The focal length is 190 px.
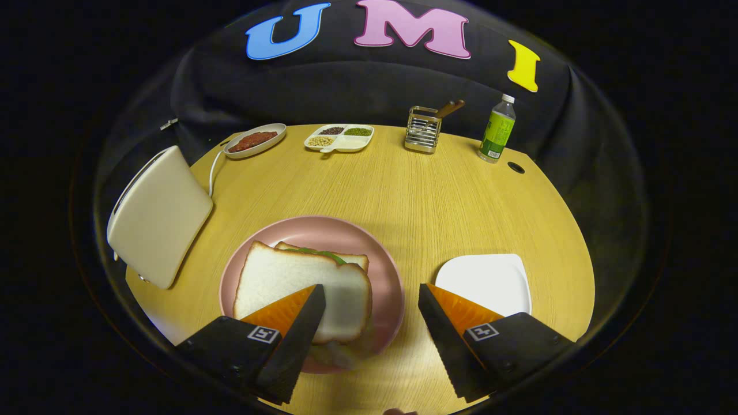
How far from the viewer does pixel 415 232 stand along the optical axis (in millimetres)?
252

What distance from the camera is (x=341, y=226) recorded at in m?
0.222

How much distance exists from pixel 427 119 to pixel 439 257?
0.308 meters

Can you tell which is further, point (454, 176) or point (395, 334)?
point (454, 176)

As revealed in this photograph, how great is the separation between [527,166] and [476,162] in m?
0.213

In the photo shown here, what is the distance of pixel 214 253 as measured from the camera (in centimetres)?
20.7

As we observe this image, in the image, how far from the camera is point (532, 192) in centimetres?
32.4

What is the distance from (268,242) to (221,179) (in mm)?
298

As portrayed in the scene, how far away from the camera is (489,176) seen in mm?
359

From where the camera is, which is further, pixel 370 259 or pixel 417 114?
pixel 417 114

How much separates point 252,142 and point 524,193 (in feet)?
2.336

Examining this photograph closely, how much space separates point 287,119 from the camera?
0.555 m

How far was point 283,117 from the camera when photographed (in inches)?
21.62

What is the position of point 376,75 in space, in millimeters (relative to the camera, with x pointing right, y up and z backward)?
(7, 476, -413)

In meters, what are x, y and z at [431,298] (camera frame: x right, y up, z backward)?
(0.040, -0.067, -0.115)

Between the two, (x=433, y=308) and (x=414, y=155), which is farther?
(x=414, y=155)

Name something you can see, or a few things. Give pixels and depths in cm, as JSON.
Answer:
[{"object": "white square tray", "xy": [488, 279], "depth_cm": 19.1}, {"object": "pink round plate", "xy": [385, 271], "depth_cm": 19.1}, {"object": "divided tray", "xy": [341, 138], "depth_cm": 41.6}, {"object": "plastic bottle", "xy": [497, 129], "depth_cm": 32.9}, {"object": "metal rack", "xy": [422, 129], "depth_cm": 38.8}, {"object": "round wooden counter", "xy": [403, 191], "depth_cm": 31.1}]

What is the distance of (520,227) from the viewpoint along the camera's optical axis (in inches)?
10.02
